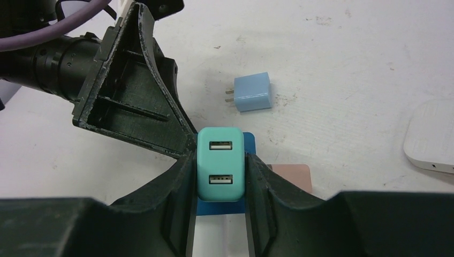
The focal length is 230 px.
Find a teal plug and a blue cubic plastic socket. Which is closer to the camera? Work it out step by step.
Teal plug: at (219, 140), depth ≈ 12.7 cm
Blue cubic plastic socket: at (252, 85), depth ≈ 28.1 cm
Depths: 12.7 < 28.1
Closer to the camera: teal plug
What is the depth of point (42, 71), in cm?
19.1
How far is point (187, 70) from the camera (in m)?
0.372
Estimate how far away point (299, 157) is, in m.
0.250
